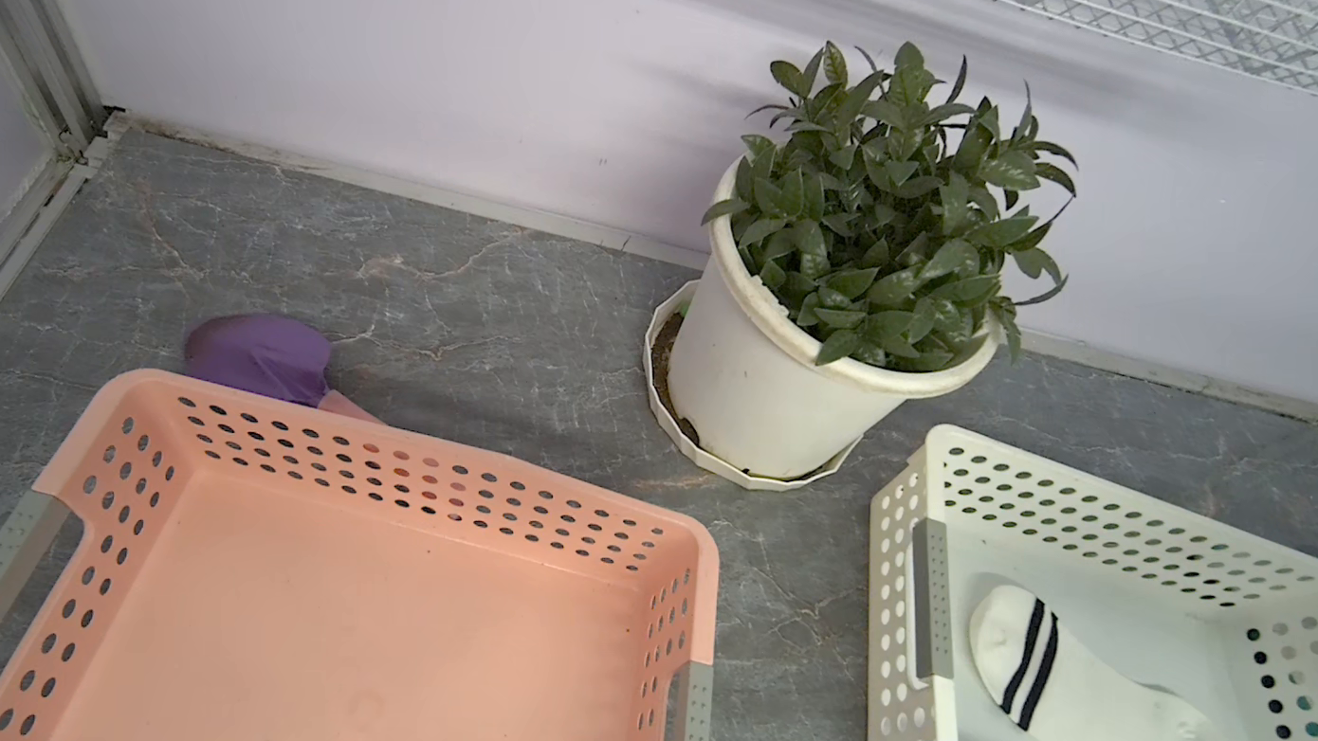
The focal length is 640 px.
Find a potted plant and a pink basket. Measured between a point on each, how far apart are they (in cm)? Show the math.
Potted plant: at (869, 221), depth ~ 33.9 cm
Pink basket: at (356, 596), depth ~ 34.8 cm
Offset across the image ~ 33.3 cm
Depth offset = 34.8 - 33.9 = 0.9 cm
Straight-line distance = sqrt(offset across the image**2 + depth offset**2) = sqrt(33.3**2 + 0.9**2) = 33.3 cm
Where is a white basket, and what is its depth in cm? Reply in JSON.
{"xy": [1210, 612], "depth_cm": 43.5}
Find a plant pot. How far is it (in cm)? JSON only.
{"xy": [774, 410], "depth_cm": 36.4}
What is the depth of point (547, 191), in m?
0.527
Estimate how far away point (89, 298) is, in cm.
40.4
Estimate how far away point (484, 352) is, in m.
0.444
